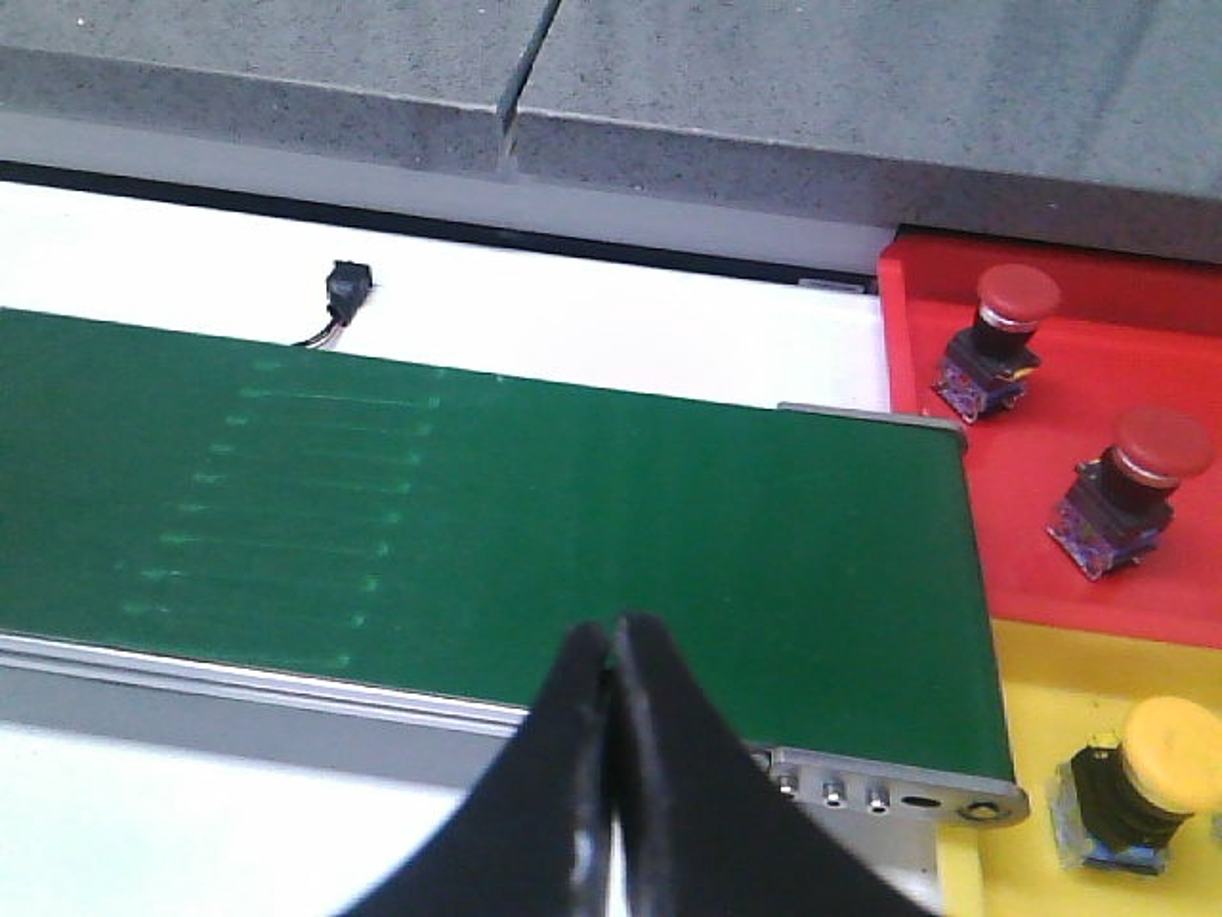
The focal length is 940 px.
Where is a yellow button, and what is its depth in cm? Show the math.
Pixel: (1173, 736)
Endpoints: (1172, 698), (1172, 810)
Span in pixels = 810 − 698 = 112 px
Actual span ≈ 3.5 cm
Distance from the camera = focal length × actual span ÷ span in pixels = 940 × 3.5 ÷ 112 = 29.4 cm
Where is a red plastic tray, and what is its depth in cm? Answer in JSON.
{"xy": [1135, 335], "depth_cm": 54.3}
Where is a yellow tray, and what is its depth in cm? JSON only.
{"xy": [1072, 682], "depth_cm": 38.9}
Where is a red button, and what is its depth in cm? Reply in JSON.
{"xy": [1159, 440], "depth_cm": 38.5}
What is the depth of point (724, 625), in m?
0.326
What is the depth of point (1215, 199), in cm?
47.4
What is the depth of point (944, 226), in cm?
51.0
